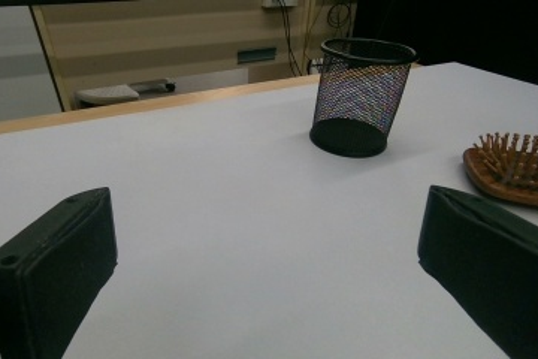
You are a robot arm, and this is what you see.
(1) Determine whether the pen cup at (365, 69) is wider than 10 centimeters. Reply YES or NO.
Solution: NO.
